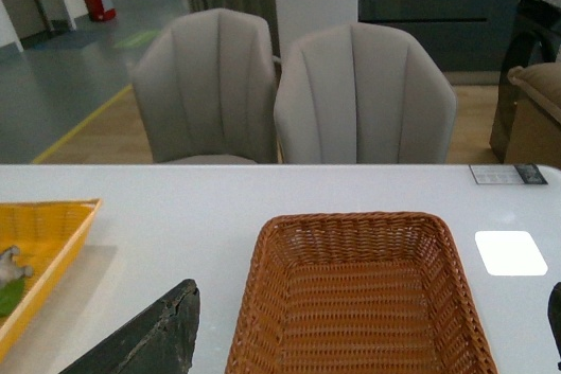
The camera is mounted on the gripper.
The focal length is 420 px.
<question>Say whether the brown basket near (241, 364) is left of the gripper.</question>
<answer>yes</answer>
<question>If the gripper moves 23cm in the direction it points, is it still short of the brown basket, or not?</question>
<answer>no</answer>
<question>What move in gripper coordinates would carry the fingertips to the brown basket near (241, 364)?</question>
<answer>left 9.9cm / down 25.9cm / forward 18.4cm</answer>
